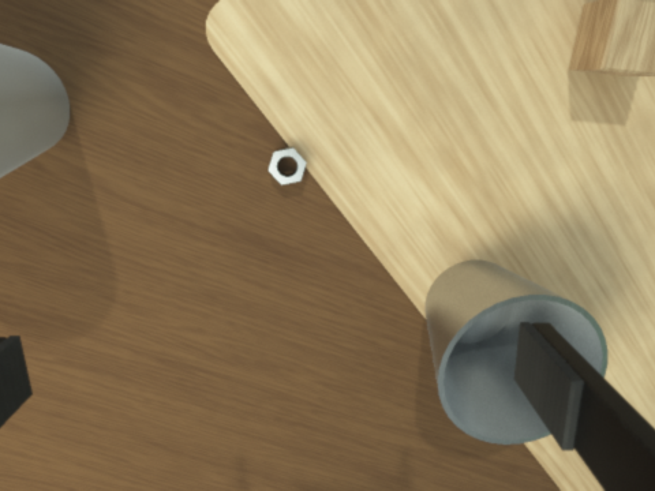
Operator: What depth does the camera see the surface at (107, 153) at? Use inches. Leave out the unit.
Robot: 11.5
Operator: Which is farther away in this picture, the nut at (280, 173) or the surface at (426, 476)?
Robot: surface at (426, 476)
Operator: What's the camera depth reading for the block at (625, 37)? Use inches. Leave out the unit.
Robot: 9.8
